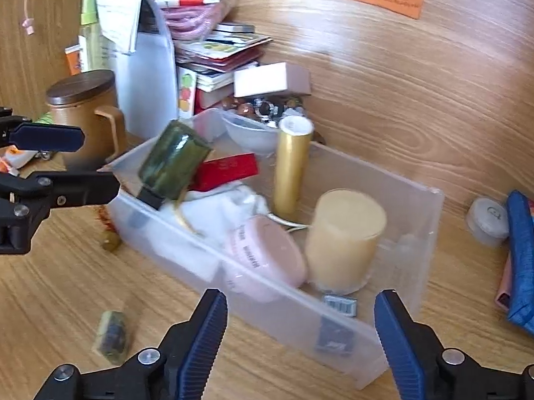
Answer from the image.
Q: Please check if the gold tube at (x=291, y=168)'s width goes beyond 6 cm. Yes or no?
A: no
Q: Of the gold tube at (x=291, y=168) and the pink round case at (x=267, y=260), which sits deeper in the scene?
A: the gold tube
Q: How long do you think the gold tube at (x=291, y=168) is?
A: around 9 cm
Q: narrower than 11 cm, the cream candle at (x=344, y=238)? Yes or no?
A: yes
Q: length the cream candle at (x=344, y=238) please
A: around 9 cm
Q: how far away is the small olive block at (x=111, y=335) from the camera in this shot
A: around 17 cm
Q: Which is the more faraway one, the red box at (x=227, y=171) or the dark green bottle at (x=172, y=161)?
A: the red box
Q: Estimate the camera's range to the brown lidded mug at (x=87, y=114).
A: around 26 cm
